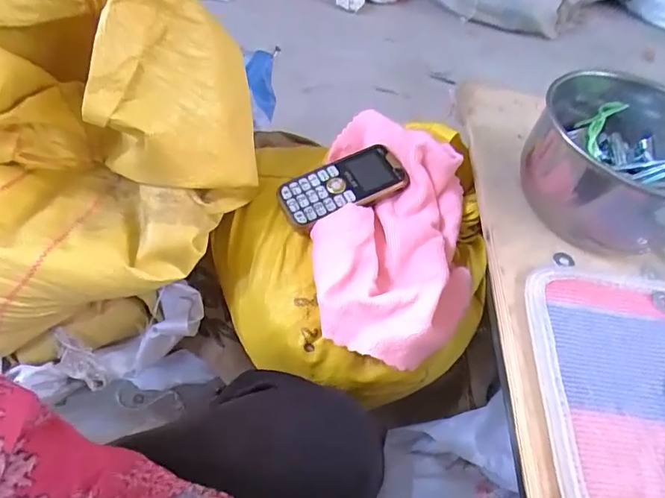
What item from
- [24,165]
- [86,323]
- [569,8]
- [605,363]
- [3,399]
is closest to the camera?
[3,399]

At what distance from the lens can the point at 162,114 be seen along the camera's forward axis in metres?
0.367

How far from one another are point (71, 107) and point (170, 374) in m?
0.423

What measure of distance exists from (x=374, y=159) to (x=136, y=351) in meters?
0.325

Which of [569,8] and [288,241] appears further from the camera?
[569,8]

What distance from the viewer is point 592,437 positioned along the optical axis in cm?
30.7

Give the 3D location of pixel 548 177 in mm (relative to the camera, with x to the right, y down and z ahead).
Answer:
(194, -65, 425)

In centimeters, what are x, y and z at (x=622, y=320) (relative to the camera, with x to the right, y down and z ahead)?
(23.0, 5.7, 37.5)

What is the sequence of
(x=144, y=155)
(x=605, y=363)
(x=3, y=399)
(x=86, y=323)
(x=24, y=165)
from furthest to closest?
(x=86, y=323), (x=24, y=165), (x=144, y=155), (x=605, y=363), (x=3, y=399)

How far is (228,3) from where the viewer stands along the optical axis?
1.789 m

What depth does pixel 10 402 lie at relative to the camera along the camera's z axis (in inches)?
10.48

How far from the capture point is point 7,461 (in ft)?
0.845

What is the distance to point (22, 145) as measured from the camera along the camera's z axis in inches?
16.71

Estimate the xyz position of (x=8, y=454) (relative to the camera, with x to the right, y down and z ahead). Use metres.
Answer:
(-0.175, 0.111, 0.256)

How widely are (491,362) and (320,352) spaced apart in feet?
0.651

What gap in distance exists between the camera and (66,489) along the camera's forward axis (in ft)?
0.834

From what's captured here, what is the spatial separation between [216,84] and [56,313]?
10.10 inches

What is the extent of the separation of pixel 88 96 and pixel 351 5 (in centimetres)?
237.4

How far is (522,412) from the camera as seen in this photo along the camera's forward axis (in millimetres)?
326

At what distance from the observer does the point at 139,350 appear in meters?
0.502

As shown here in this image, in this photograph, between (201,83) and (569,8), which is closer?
(201,83)

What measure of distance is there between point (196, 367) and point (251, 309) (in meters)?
0.296

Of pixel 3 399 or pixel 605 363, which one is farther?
pixel 605 363
